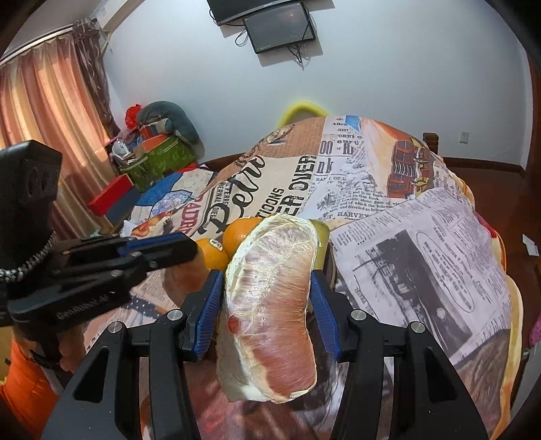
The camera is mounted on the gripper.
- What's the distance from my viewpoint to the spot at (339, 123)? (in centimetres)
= 53.4
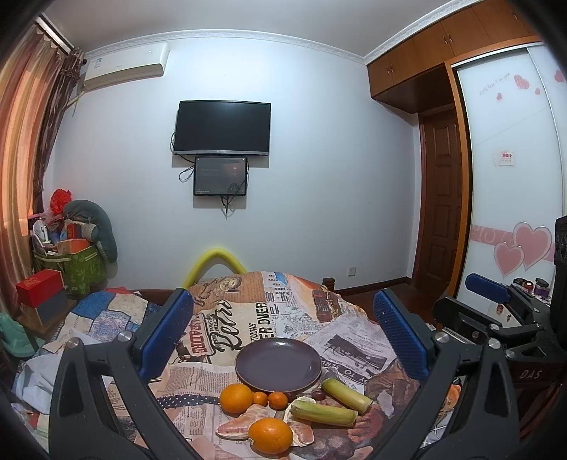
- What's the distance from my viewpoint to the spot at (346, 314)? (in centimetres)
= 70.3
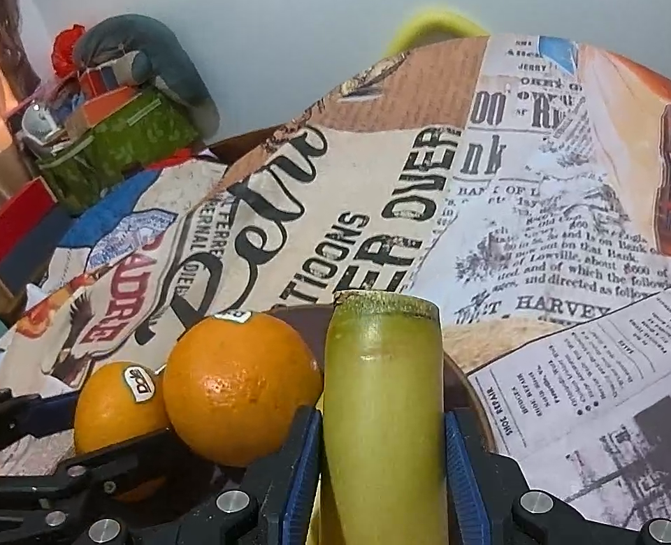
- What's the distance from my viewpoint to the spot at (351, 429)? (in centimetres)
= 10.6
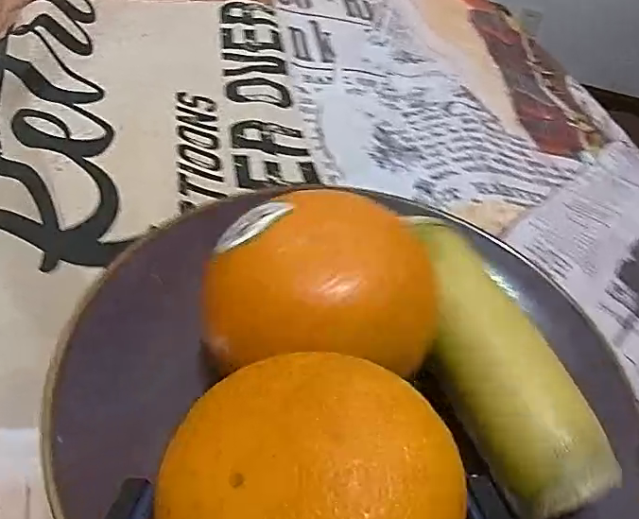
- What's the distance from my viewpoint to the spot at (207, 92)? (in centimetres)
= 32.1
